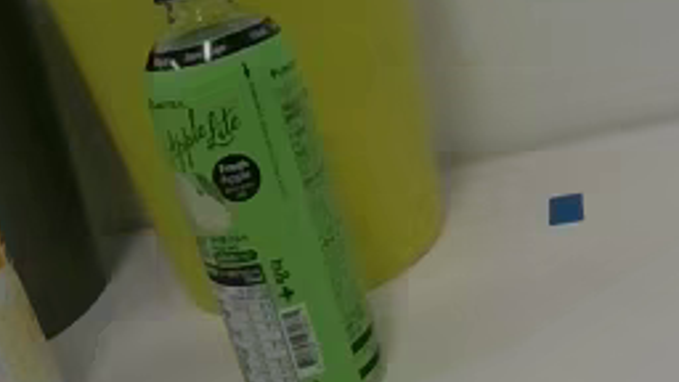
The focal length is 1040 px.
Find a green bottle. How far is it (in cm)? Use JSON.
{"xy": [237, 126], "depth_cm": 40.0}
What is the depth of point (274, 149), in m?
0.407
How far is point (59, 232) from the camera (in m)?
0.618
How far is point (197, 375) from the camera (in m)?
0.521
